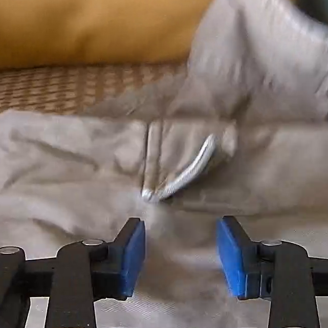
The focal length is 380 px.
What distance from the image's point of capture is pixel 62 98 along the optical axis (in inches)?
13.86

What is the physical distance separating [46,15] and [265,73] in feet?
0.72

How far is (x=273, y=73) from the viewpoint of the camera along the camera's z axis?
272mm

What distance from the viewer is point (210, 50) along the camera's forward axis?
0.29 m

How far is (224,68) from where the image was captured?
283 mm

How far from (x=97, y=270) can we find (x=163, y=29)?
1.070 ft

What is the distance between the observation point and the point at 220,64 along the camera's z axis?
284 mm

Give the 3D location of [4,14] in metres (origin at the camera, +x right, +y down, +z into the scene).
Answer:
(-0.159, -0.144, 0.332)

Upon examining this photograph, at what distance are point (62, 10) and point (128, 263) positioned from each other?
31.3 centimetres

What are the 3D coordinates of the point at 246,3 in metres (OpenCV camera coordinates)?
(0.062, -0.121, 0.266)

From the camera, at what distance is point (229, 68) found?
0.28 metres

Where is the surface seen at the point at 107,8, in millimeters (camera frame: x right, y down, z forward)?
(-56, -151, 350)

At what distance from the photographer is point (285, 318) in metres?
0.07

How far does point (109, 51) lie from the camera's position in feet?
1.24

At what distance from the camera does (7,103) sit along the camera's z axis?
0.35 m

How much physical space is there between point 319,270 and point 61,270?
6.3cm
